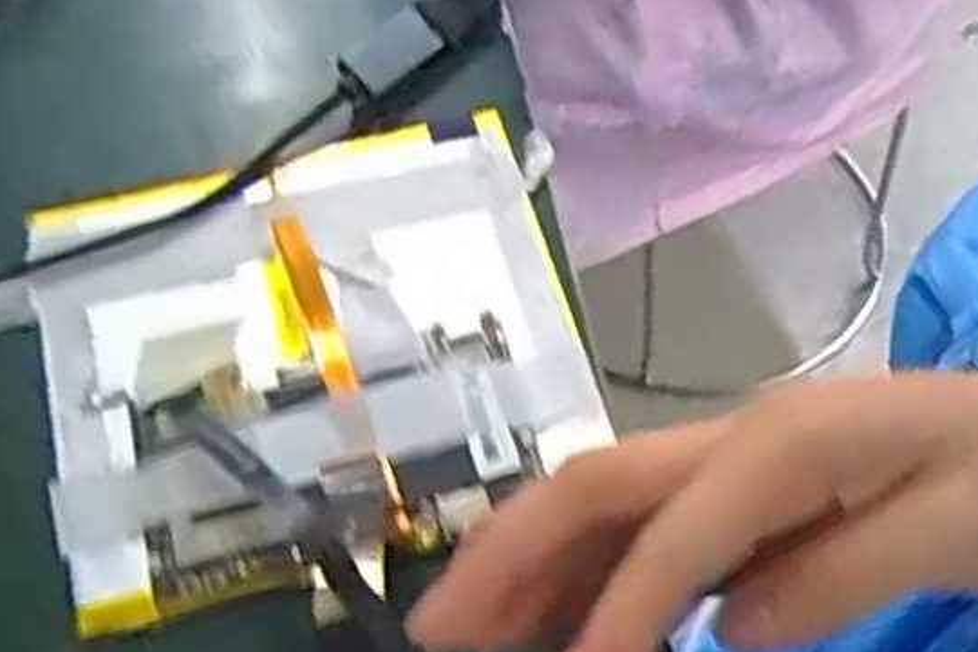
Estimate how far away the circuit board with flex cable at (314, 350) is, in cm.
31.9
